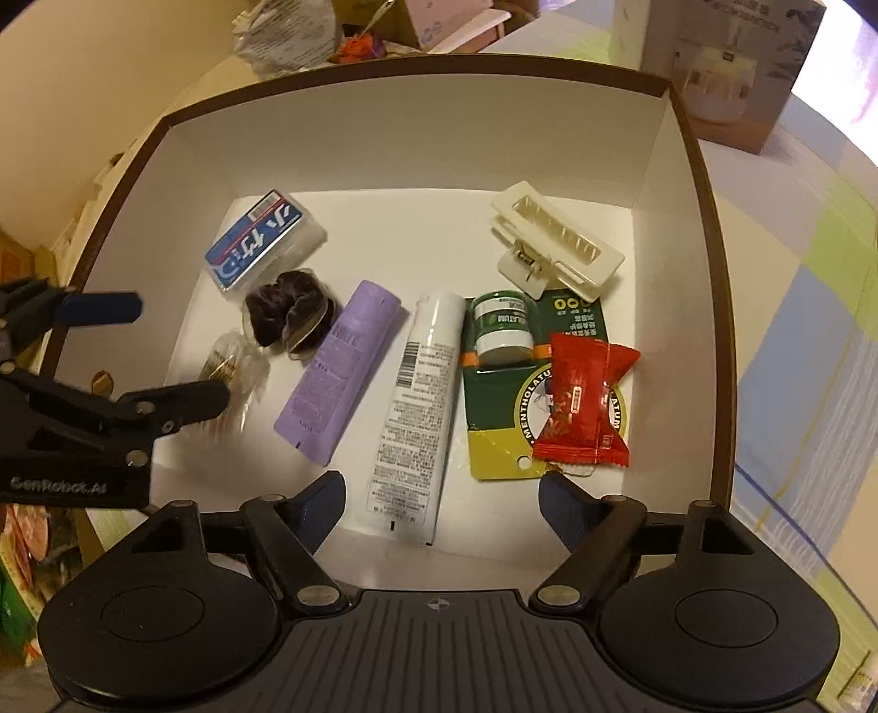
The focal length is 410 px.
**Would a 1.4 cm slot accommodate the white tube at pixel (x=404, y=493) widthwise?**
no

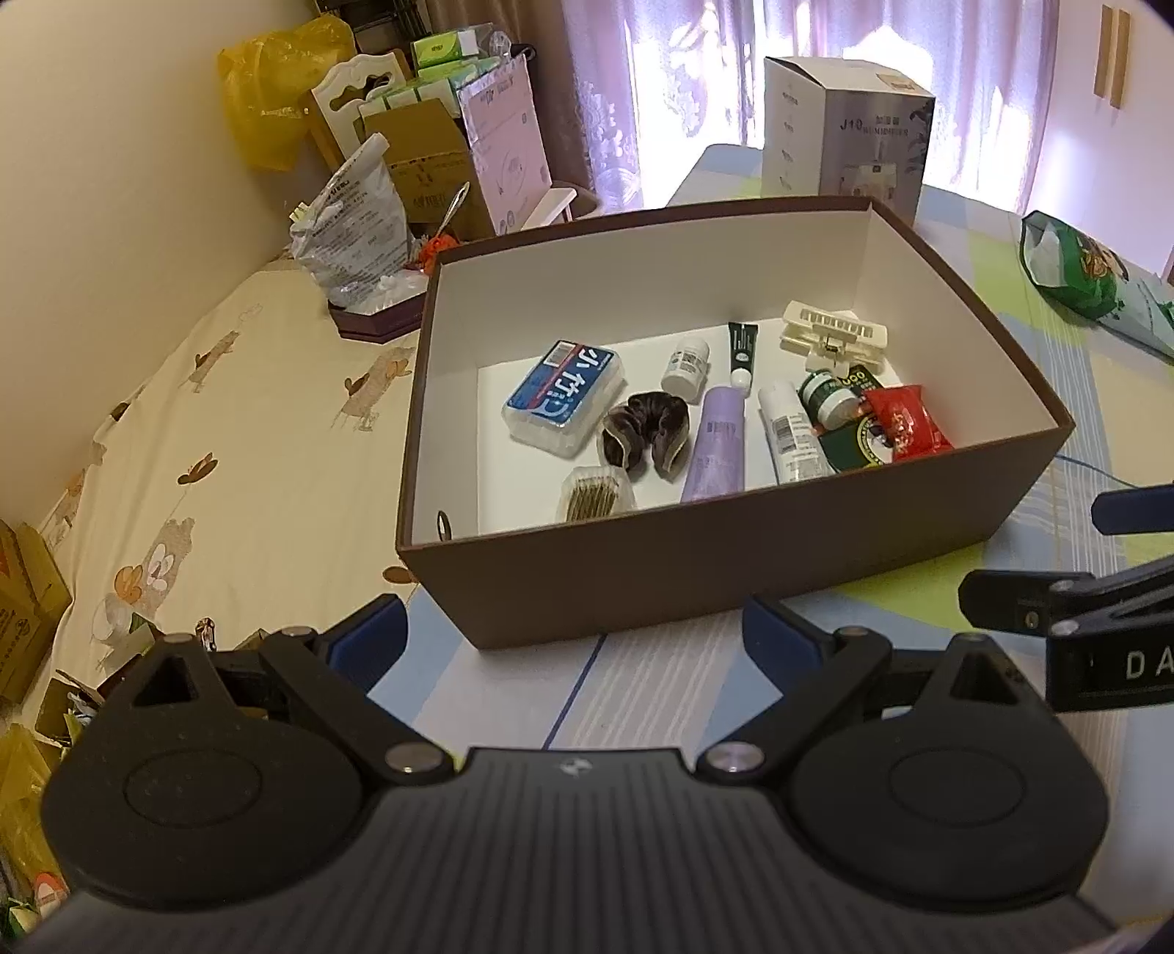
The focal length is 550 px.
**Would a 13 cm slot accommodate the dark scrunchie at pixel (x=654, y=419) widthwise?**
yes

